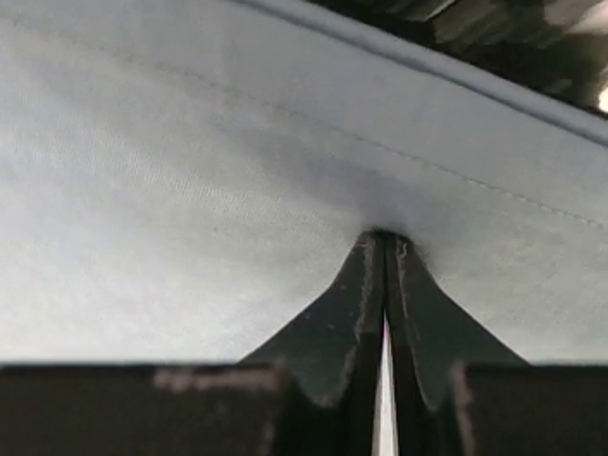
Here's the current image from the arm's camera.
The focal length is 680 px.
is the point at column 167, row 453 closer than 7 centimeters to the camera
Yes.

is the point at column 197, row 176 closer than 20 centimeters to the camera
Yes.

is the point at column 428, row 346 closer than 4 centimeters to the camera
No.

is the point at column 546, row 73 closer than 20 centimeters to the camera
Yes.

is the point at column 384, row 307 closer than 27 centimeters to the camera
Yes.

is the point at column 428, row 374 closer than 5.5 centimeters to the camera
No.

